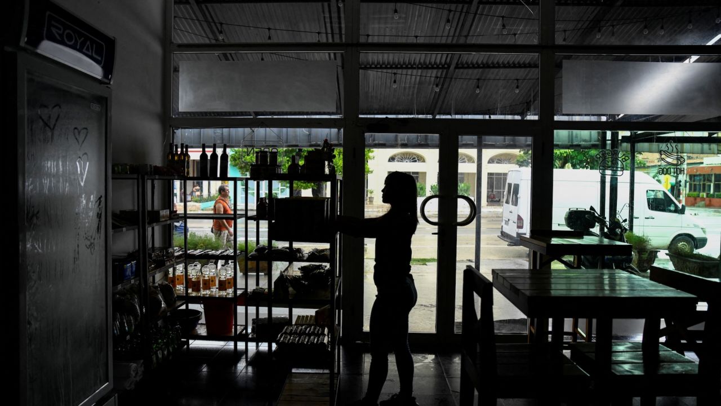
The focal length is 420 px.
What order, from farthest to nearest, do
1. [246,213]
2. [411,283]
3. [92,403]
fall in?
[246,213]
[411,283]
[92,403]

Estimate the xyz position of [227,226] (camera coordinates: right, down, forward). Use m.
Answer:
(-1.44, 0.26, 4.54)

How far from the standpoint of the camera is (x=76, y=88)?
199 cm

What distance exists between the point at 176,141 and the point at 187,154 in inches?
18.4

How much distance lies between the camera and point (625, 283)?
2.54 meters

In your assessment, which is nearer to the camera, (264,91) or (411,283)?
(411,283)

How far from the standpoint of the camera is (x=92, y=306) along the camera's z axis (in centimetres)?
221

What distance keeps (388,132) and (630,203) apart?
103 inches

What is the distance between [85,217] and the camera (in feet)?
7.01

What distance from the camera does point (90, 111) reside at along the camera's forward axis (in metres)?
2.14

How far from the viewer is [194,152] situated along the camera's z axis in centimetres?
432

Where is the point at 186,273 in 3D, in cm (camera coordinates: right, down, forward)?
(-172, 69, 415)

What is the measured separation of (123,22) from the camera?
371cm

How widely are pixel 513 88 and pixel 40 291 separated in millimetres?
4295

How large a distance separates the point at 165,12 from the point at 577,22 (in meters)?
4.36

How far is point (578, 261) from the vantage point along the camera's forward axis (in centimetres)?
387

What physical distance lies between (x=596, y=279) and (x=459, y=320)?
6.73ft

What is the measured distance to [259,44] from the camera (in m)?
4.46

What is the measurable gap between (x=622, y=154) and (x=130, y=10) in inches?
197

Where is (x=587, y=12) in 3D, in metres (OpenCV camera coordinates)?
(2.39, -2.01, 4.43)

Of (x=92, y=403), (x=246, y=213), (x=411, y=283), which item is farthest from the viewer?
(x=246, y=213)

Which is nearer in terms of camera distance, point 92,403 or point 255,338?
point 92,403

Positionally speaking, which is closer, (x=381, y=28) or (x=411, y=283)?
(x=411, y=283)
